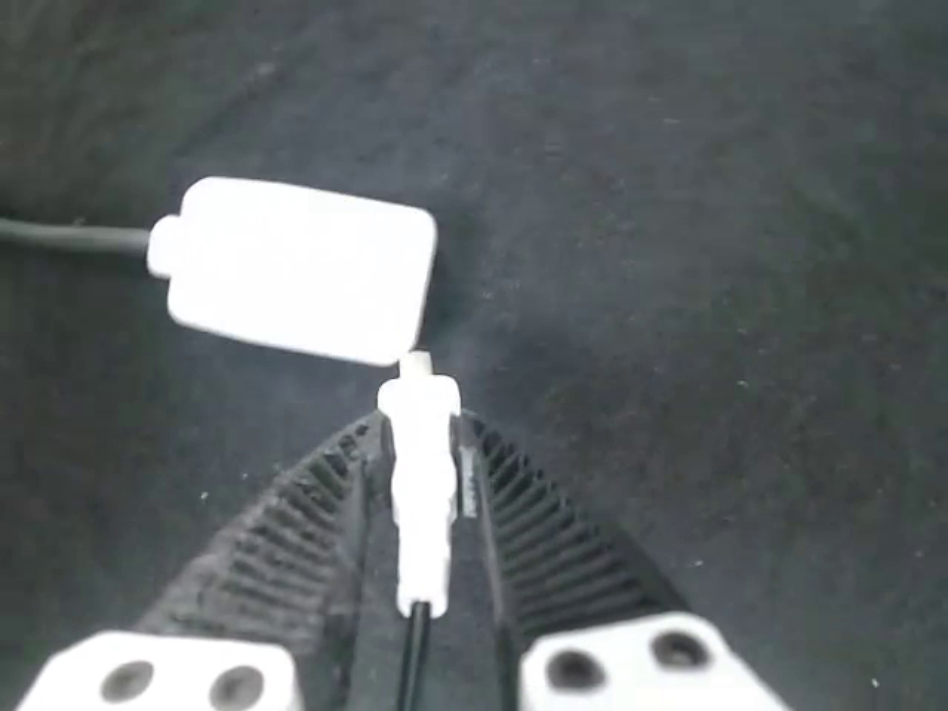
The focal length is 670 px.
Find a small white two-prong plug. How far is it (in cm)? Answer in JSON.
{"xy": [418, 488], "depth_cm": 11.8}
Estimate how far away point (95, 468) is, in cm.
15.9
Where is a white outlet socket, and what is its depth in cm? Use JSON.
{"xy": [295, 273], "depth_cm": 13.3}
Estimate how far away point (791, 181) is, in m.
0.153
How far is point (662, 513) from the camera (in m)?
0.165
